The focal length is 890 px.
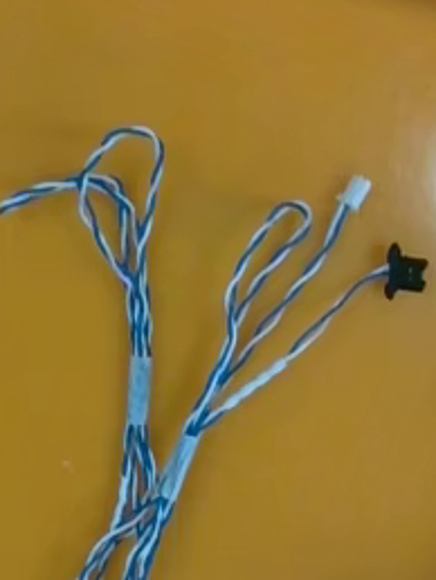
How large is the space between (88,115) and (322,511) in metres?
0.130

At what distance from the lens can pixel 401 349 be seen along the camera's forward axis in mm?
256

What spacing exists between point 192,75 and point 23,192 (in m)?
0.053

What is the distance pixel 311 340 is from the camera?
0.818 feet

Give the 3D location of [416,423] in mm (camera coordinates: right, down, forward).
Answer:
(57, 39, 260)

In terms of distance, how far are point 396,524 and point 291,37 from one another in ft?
0.462

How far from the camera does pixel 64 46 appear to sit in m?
0.230

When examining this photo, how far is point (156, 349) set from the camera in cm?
24.4

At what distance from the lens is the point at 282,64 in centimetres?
24.0

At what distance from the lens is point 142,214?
239mm

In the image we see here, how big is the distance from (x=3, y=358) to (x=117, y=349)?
0.103 ft

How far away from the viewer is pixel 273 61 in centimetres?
23.9

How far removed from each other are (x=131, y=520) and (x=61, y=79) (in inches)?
4.79

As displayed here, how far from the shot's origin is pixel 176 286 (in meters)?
0.243

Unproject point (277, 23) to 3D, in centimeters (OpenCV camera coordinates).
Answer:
(1.5, -6.8, 23.8)

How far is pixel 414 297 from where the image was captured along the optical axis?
254 mm

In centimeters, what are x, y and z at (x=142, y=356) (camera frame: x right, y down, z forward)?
(-2.1, 1.8, 24.1)

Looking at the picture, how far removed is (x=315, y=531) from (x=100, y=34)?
0.495 ft
